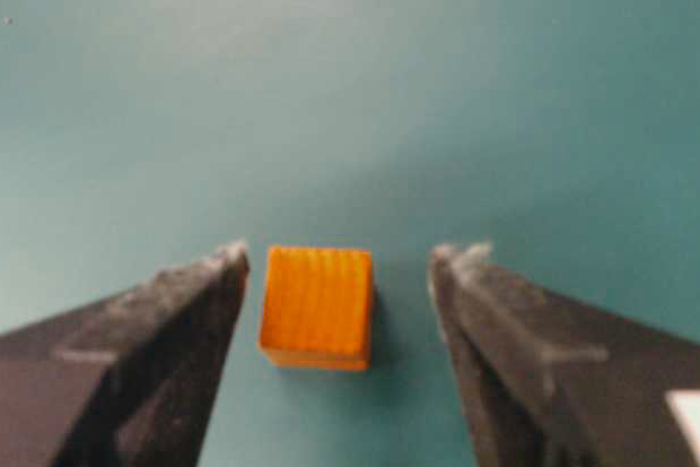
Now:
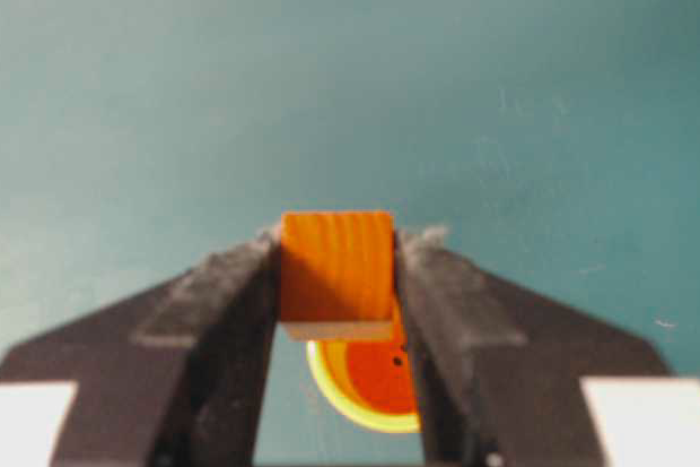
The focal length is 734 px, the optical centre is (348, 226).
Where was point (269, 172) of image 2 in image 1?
out of view
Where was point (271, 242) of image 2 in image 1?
moved
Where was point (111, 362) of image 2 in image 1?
on the gripper
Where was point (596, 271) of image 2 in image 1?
out of view
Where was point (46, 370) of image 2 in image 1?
on the gripper
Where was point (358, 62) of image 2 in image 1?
out of view
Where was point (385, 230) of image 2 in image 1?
moved
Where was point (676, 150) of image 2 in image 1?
out of view
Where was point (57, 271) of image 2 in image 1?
out of view
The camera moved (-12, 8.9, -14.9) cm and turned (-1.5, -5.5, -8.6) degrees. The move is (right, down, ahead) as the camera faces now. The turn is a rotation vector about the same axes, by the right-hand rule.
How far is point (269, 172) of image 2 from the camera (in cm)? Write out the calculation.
Match in image 1: out of view, so can't triangulate
Depth by eye ~ 29.7 cm
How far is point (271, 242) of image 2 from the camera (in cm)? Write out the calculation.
Match in image 1: it moved, so can't triangulate
Depth by eye ~ 14.1 cm
